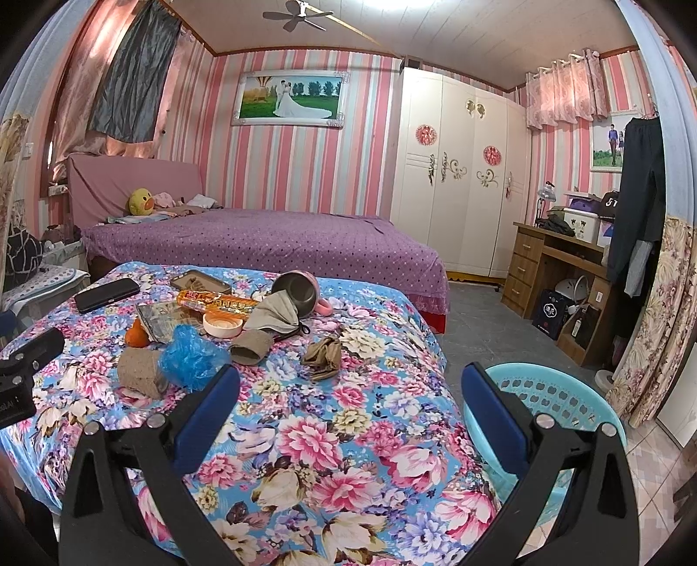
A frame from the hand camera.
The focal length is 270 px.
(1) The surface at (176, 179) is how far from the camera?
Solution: It's about 2184 mm away.
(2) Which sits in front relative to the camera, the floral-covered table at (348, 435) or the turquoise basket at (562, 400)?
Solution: The floral-covered table is nearer.
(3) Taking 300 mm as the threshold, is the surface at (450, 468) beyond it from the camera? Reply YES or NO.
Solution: NO
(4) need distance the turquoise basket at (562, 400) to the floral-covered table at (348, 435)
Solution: That's roughly 341 mm.
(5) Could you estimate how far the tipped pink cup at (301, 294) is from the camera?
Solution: Somewhere near 437 mm.
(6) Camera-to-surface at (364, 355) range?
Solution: Roughly 347 mm from the viewpoint.
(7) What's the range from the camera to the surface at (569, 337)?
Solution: I'd say 1321 mm.
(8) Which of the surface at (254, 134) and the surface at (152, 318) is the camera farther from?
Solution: It's the surface at (254, 134).
